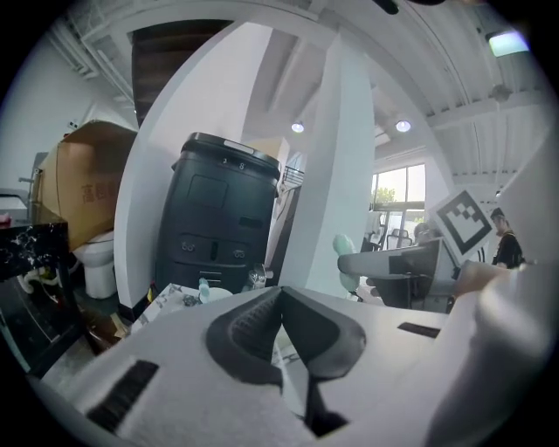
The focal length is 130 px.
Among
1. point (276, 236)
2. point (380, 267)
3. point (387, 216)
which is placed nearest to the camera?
point (380, 267)

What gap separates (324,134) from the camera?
0.473 metres

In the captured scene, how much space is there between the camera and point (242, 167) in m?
0.566

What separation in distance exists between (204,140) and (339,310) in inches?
25.09

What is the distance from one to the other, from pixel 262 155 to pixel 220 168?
19.2 cm

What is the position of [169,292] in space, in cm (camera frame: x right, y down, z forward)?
(-27.9, 17.3, 24.9)

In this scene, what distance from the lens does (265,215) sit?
66.2 centimetres

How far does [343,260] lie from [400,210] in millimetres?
6569

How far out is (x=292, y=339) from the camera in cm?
8.1

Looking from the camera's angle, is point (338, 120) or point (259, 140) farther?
point (259, 140)

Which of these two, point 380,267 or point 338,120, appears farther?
point 338,120

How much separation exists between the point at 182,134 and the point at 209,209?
24.30 inches

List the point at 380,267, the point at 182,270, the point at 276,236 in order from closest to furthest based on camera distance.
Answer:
the point at 380,267 < the point at 182,270 < the point at 276,236

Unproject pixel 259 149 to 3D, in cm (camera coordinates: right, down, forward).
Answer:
(-31.0, -111.8, 183.8)

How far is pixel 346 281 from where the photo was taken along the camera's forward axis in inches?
6.05

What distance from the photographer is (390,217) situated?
15.792 feet

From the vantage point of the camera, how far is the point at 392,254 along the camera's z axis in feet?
0.358

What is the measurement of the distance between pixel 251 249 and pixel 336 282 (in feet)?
1.348

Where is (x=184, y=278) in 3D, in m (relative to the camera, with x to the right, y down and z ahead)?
(-0.426, 0.246, 0.488)

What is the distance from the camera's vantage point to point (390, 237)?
232.5 cm

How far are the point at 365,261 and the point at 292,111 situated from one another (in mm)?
5596

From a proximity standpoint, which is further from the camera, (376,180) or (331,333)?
(376,180)

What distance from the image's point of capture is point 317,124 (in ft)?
1.845
